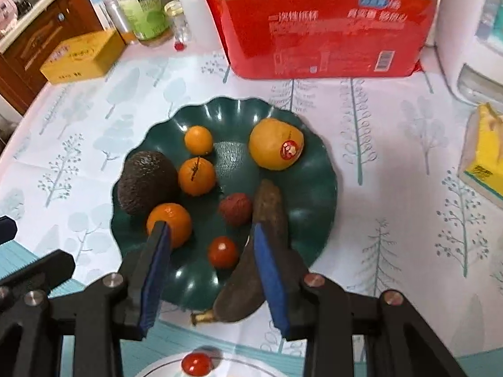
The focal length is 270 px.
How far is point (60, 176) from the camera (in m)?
0.378
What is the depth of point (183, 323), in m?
0.234
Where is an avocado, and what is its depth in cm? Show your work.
Position in the image: (147, 183)
Edges: (117, 197), (173, 165)
Apparent span = √((173 − 117)² + (197 − 165)²) = 64 px
Actual span ≈ 6.9 cm
Depth = focal length × actual span / apparent span = 270 × 6.9 / 64 = 29.1 cm
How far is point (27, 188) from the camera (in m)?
0.387
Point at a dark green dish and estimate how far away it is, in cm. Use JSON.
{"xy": [309, 185], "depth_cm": 26.4}
